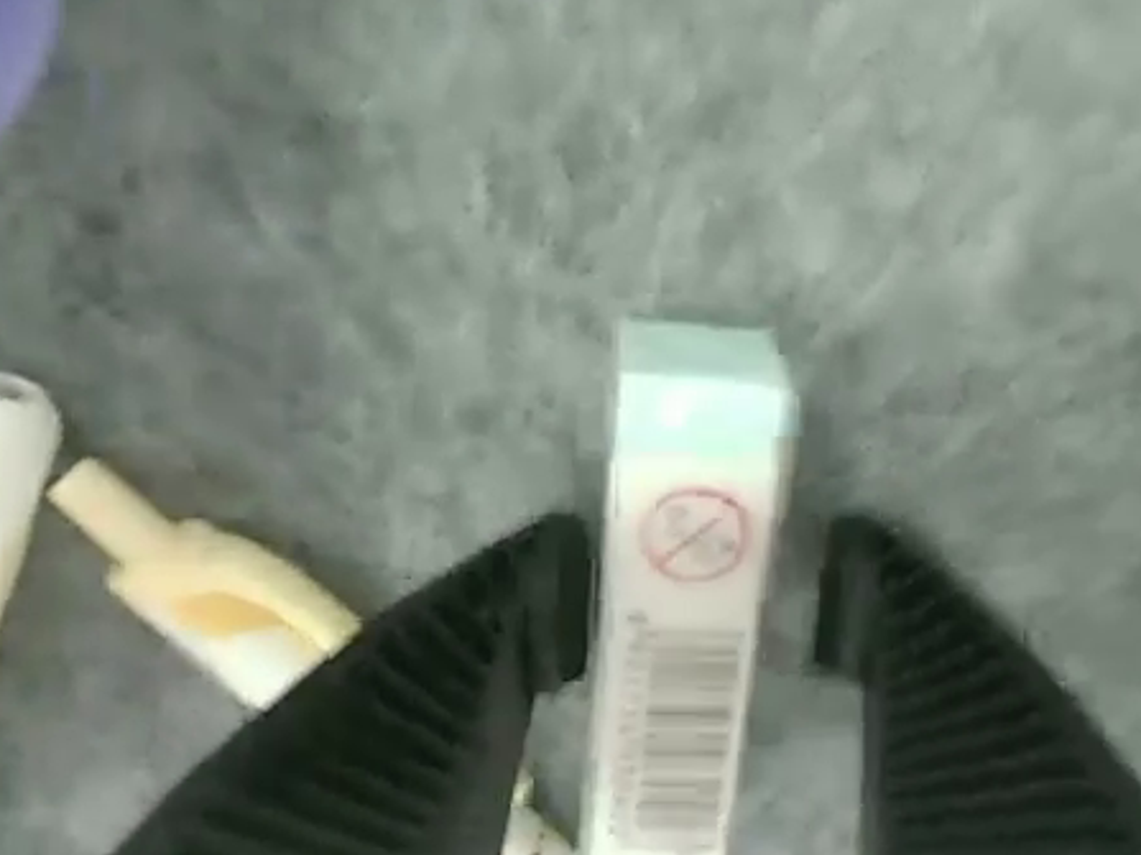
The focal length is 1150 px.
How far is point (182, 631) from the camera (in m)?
0.118
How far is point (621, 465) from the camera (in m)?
0.103
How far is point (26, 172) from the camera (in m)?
0.105
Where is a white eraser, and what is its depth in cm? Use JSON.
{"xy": [687, 741], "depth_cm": 12.1}
